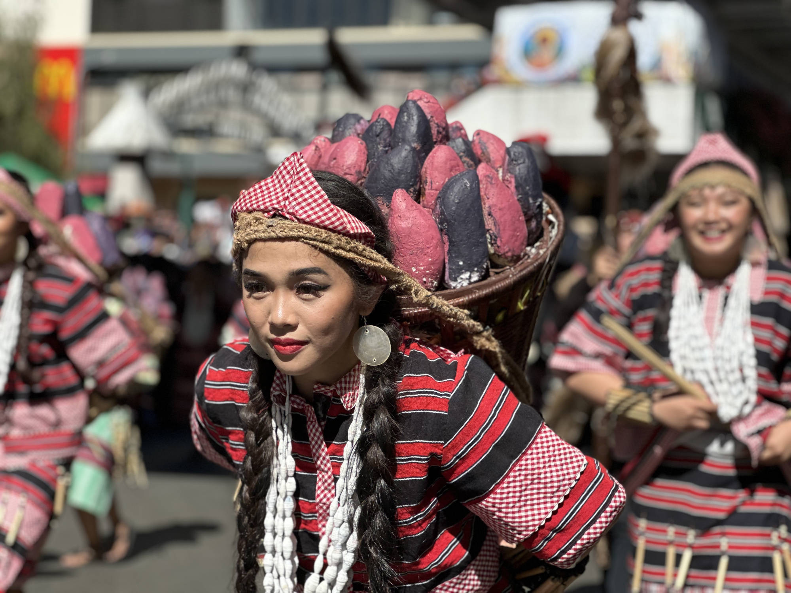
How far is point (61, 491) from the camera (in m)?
3.418
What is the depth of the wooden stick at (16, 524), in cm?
309.6
